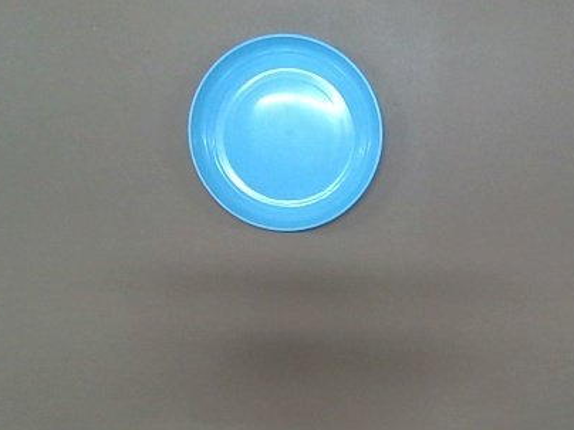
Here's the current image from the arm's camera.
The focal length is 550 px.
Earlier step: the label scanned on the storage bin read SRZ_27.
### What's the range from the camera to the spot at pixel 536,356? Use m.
0.592 m

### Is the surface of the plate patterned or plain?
Plain, with shiny reflections

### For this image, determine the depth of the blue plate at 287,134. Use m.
0.584 m

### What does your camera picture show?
It shows a single empty blue plate on a plain grey-brown surface.

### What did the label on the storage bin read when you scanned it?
The storage bin's label read SRZ_27.

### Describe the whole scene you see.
A round blue plate sits on a plain grey-brown surface, in the upper part of the view. Light reflects brightly off its glossy middle, and soft shadows fall across the lower part of the surface. Nothing else is in view.

